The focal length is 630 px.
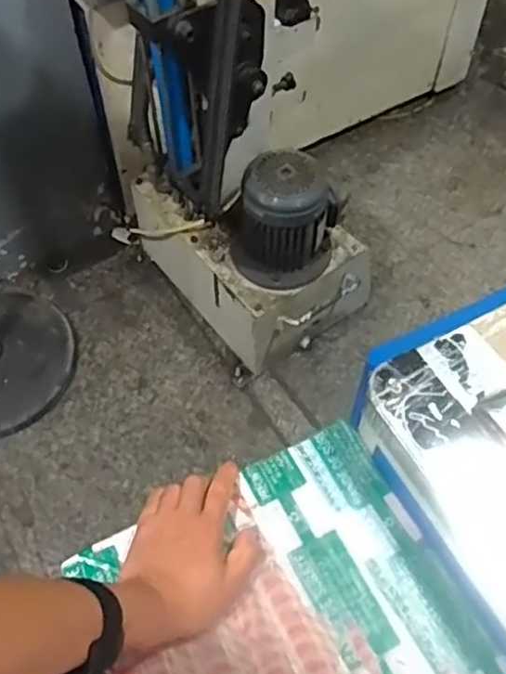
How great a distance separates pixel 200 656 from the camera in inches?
21.75

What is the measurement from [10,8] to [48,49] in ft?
0.429

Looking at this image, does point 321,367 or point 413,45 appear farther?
point 413,45

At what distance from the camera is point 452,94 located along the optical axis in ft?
6.628

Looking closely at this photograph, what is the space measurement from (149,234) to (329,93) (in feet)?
2.222

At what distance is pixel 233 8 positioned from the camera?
0.912 m

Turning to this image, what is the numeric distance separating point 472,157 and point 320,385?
2.975 ft

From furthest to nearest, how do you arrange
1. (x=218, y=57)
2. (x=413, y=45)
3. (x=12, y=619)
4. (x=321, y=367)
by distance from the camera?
(x=413, y=45), (x=321, y=367), (x=218, y=57), (x=12, y=619)

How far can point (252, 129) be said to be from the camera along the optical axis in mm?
1255

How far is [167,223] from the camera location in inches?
57.64

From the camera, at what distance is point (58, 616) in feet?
1.375

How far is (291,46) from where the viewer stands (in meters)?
1.180

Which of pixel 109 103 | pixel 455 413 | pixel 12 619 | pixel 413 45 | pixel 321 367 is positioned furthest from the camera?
pixel 413 45

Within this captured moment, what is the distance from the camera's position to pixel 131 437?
4.675ft

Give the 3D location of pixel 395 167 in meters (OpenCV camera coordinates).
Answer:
(0.427, -0.512, 1.907)

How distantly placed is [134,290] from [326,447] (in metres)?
1.088

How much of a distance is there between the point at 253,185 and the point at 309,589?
0.798 meters

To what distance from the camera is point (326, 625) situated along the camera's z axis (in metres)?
0.571

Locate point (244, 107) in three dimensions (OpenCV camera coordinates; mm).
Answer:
(-16, -415, 1124)

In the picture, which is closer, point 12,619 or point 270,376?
point 12,619

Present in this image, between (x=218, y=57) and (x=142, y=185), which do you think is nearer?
(x=218, y=57)

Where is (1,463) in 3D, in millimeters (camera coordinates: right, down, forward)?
(-564, 284, 1389)

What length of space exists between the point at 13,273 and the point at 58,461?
1.778 ft
